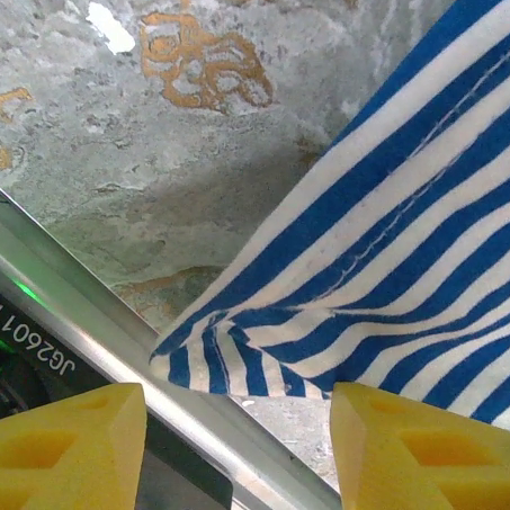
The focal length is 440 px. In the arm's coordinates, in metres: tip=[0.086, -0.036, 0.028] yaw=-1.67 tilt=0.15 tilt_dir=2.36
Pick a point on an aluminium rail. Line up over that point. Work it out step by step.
Aluminium rail: pixel (35, 267)
Where the gripper would land: (240, 374)
Error right in the image ≈ -0.052 m
Error up in the image ≈ 0.016 m
Image right, in the arm's axes = (cos(yaw), sin(yaw)) = (cos(-1.67), sin(-1.67)) = (-0.099, -0.995)
Image up, in the arm's axes = (-sin(yaw), cos(yaw)) = (0.995, -0.099)
Move = error right × image right + error up × image up = -0.052 × (-0.099, -0.995) + 0.016 × (0.995, -0.099) = (0.021, 0.050) m
New position = tip + move = (0.086, -0.036) + (0.021, 0.050) = (0.107, 0.014) m
Length of the move = √(0.021² + 0.050²) = 0.054 m
Lined up already (within 0.02 m)? 0.054 ≥ 0.02, so no
